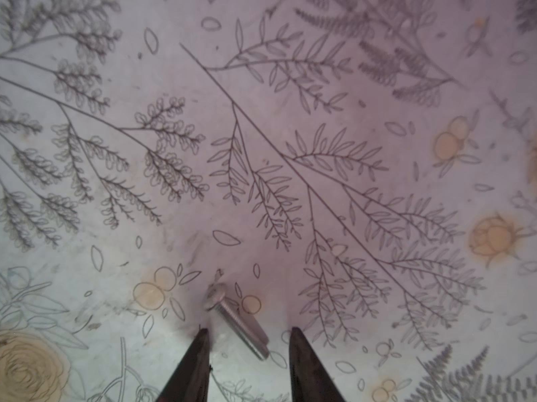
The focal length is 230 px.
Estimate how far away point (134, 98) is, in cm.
7.8
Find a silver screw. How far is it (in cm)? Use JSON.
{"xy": [216, 302], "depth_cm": 9.4}
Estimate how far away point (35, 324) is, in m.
0.092
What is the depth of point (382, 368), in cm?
10.6
